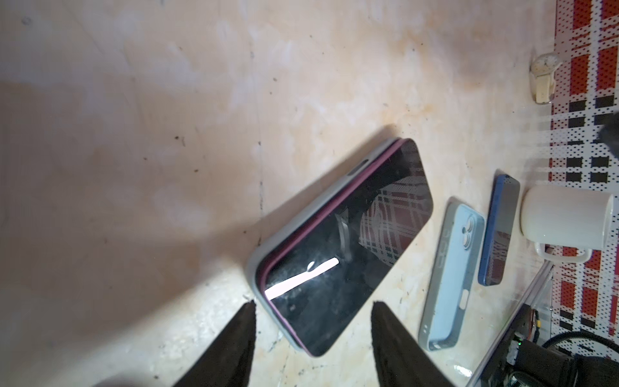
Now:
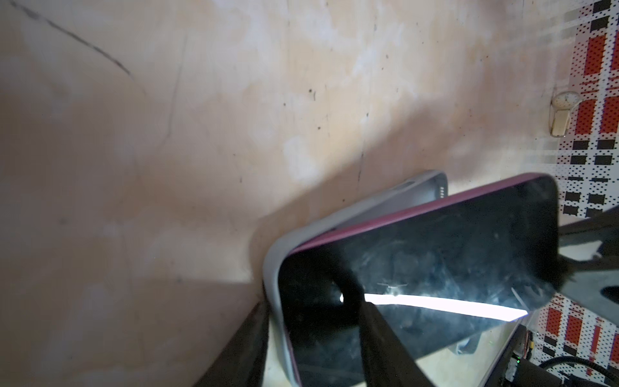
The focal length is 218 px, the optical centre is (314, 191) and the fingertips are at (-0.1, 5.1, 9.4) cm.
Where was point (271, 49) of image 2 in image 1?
[115, 110]
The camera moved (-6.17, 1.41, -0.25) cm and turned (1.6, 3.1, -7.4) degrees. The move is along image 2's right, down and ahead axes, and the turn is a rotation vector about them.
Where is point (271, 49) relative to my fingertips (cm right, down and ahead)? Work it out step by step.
Same point in image 1: (115, 110)
Lens distortion: small
Corrected for the turn = (115, 110) rotated by (-1.6, -3.1, 7.4) degrees = (107, 86)
Parallax in x = 107 - 271 = -164 px
Pixels from centre = 107 - 314 = -207 px
Depth = (focal length × move right - pixels from centre × move ahead) / parallax = (218 × (-6.17) - (-207) × (-0.25)) / (-164) = (-1345.06 - 51.75) / (-164) = -1396.81 / (-164) = 8.5 cm
Right of the camera ≈ -1.7 cm
Down from the camera ≈ -5.2 cm
Offset = (right, down, depth) - fingertips = (-1.7, -5.2, 8.5) - (-0.1, 5.1, 9.4) = (-1.6, -10.3, -0.9) cm
Between the fingers? no
